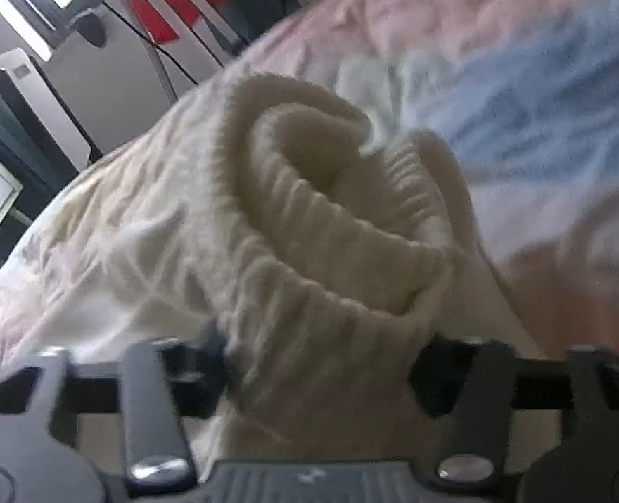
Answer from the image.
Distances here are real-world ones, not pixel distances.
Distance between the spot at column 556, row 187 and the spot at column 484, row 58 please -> It comes to 151 millimetres.
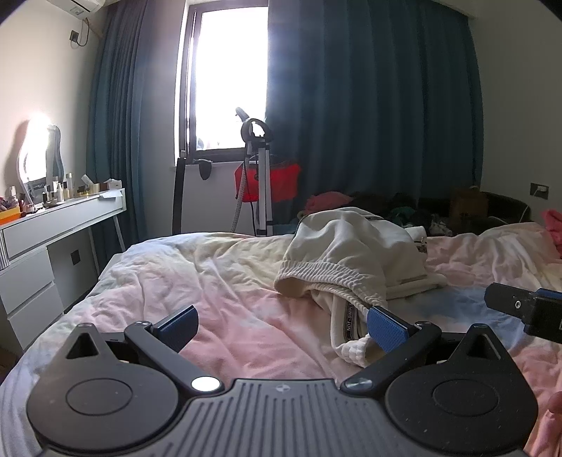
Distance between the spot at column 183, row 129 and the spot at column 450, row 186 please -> It comes to 2068 millimetres.
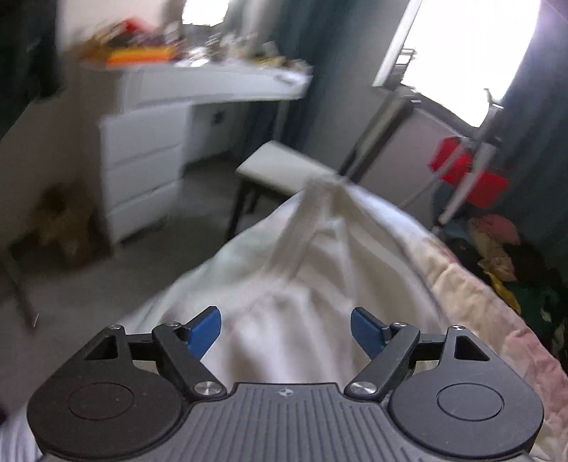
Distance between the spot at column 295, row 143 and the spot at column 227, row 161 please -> It comes to 533 millimetres.
